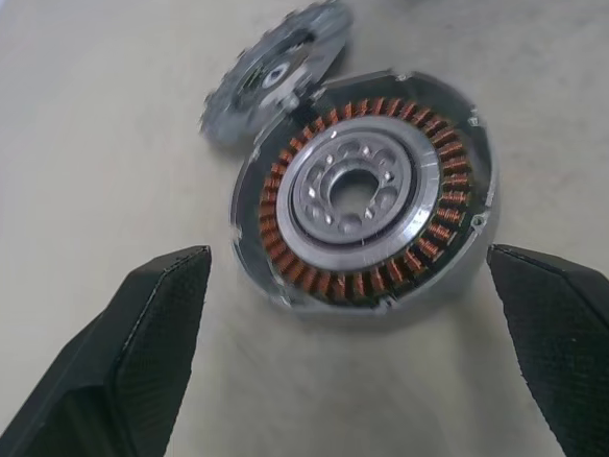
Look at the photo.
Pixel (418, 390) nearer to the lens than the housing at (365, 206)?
Yes.
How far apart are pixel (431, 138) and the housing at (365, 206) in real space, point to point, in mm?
~34 mm.
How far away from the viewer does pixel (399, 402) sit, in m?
~0.128 m.
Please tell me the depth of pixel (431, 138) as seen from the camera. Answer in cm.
~14.3 cm.
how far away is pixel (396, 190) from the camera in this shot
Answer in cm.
~14.3 cm.
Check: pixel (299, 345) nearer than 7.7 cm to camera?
No.
